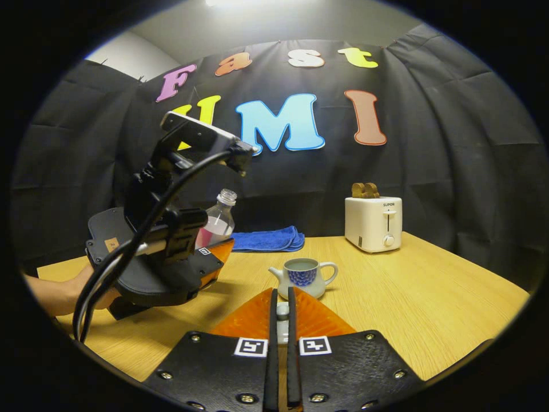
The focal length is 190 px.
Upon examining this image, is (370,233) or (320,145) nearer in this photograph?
(370,233)

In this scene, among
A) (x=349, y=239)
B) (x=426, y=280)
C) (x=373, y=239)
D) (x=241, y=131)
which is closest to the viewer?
(x=426, y=280)

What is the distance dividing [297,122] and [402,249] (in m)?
0.637

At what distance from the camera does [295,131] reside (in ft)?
2.158

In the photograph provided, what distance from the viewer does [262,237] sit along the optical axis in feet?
2.058

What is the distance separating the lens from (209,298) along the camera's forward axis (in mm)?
274

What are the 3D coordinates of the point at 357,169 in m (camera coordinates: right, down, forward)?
(0.317, -0.161, 0.641)

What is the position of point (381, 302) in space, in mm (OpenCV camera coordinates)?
(168, 173, 212)

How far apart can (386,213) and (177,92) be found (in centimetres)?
117.2

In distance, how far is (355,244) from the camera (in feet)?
1.652

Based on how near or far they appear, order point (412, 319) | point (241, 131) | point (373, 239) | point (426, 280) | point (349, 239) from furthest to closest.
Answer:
point (241, 131) > point (349, 239) > point (373, 239) > point (426, 280) > point (412, 319)

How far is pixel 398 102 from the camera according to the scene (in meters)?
0.579

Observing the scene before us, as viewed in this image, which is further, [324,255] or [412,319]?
[324,255]

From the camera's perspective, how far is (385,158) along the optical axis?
62.3cm

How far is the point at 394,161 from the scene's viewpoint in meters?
0.617

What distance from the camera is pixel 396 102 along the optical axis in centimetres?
58.1

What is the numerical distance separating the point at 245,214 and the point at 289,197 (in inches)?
7.50

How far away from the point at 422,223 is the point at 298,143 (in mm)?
659

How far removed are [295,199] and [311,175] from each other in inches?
4.66

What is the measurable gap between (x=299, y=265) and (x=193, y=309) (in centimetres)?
20.2

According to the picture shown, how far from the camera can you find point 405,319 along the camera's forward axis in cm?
15.3

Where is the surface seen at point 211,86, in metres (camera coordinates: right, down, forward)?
(-0.329, -0.703, 0.706)
